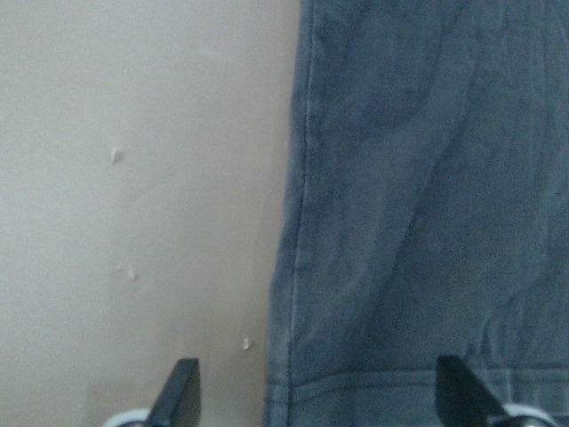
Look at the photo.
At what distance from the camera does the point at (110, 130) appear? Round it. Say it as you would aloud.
fifteen centimetres
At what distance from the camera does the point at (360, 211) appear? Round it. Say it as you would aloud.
eighteen centimetres
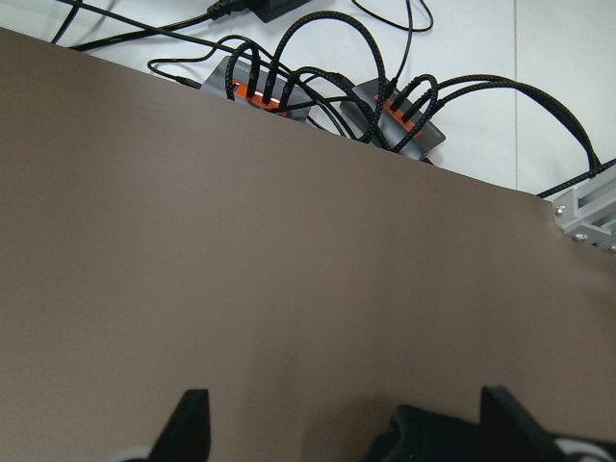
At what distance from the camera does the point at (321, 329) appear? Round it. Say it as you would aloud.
twenty-eight centimetres
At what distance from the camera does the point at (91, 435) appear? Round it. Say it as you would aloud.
twenty-three centimetres
